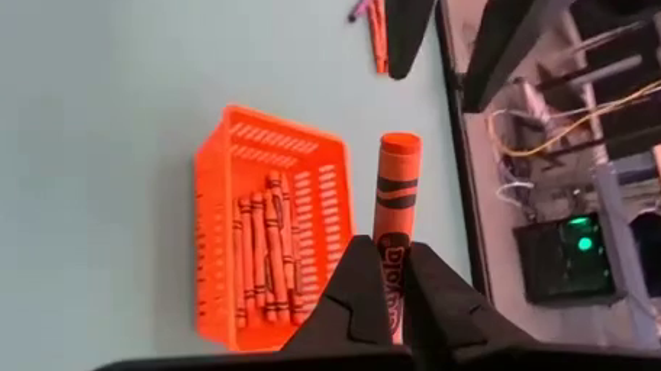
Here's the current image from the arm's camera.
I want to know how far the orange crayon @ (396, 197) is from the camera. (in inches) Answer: 3.8 inches.
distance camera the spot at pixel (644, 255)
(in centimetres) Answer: 258.7 centimetres.
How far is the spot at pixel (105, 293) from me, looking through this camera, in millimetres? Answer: 263 millimetres.
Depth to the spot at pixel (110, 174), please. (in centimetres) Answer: 28.3 centimetres.
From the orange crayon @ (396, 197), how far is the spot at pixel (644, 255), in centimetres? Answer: 309.0 centimetres.
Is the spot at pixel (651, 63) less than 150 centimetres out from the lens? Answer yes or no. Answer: No.
